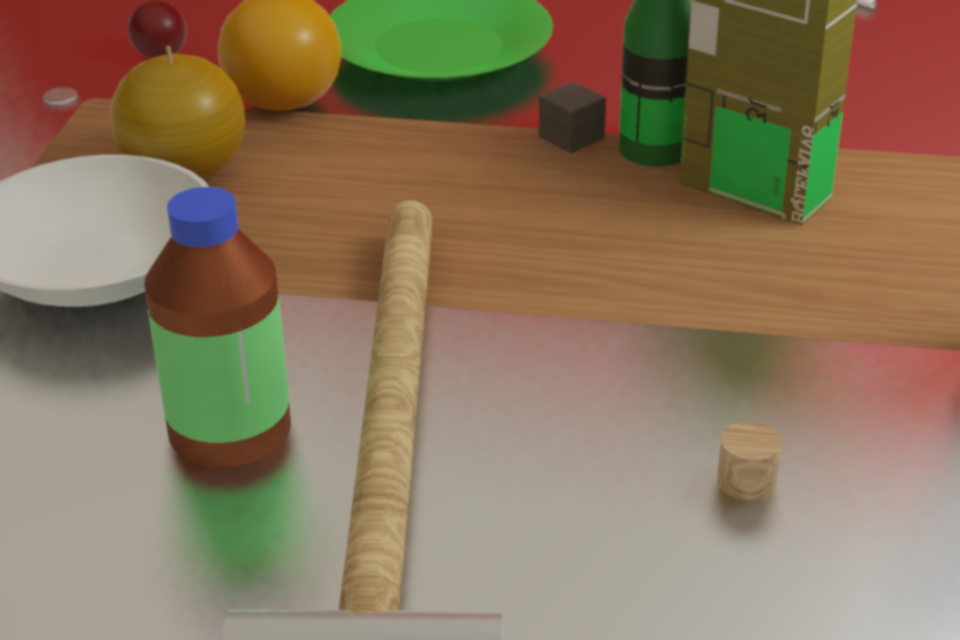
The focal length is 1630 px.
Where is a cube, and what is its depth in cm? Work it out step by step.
Position in the image: (572, 117)
Edges: (539, 117), (605, 117)
Span in the image = 605 - 539 = 66 px
Actual span ≈ 4.1 cm
Distance = focal length × actual span / span in the image = 1630 × 4.1 / 66 = 101.3 cm
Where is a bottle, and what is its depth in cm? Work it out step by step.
Position in the image: (217, 335)
Edges: (197, 187), (236, 465)
Span in the image = √((236 - 197)² + (465 - 187)²) = 281 px
Actual span ≈ 13.4 cm
Distance = focal length × actual span / span in the image = 1630 × 13.4 / 281 = 77.7 cm
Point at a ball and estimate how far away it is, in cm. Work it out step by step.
Position in the image: (156, 29)
Edges: (128, 34), (185, 22)
Span in the image = √((185 - 128)² + (34 - 22)²) = 58 px
Actual span ≈ 4.0 cm
Distance = focal length × actual span / span in the image = 1630 × 4.0 / 58 = 112.4 cm
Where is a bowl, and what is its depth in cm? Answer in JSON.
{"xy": [86, 227], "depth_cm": 93.3}
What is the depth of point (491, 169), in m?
0.99
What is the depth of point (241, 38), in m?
1.01
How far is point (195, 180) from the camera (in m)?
0.92
